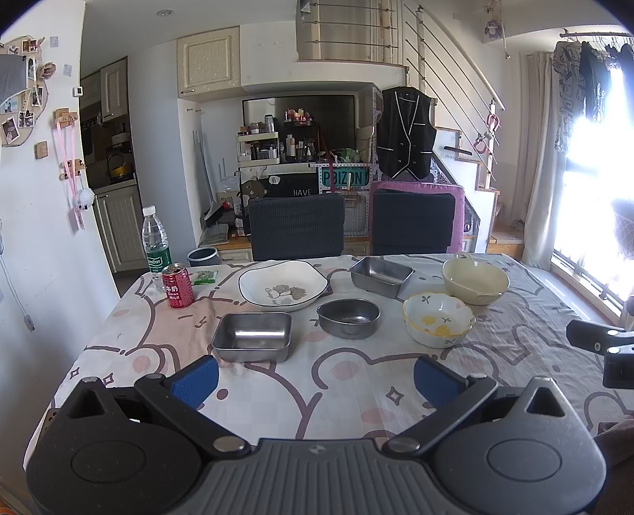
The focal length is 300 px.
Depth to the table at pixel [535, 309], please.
0.601 m
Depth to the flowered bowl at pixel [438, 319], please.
0.587 m
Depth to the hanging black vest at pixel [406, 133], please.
1.915 m
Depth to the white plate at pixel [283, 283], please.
0.750 m
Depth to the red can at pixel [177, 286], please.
0.635 m
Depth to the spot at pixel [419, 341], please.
0.534 m
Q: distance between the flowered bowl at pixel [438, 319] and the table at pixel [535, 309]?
0.300 m
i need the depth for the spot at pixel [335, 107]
2.262 m
